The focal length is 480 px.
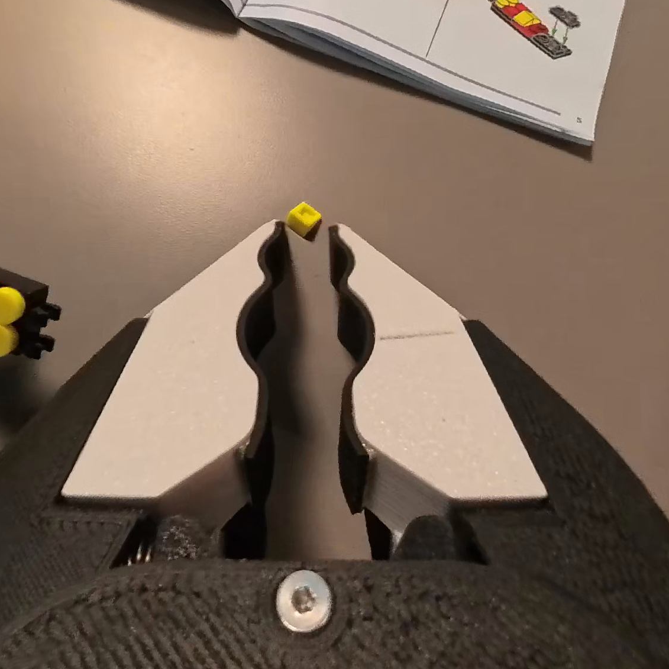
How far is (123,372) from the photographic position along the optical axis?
0.273ft

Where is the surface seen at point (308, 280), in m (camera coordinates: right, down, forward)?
(-0.009, -0.019, 0.150)

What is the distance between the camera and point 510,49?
6.58 inches

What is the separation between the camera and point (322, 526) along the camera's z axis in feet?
0.460

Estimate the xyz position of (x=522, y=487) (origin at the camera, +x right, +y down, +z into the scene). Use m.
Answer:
(0.025, 0.020, 0.070)

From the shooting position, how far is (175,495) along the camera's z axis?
67 millimetres

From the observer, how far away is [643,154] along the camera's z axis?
0.170 metres

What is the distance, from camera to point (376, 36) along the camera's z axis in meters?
0.157

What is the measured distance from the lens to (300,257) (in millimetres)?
151

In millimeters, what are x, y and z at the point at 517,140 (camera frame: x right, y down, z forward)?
(65, -71, 166)

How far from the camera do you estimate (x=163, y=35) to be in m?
0.159

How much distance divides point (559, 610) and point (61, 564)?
0.184 feet

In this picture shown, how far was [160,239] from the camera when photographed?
0.147 meters

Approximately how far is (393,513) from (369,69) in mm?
152
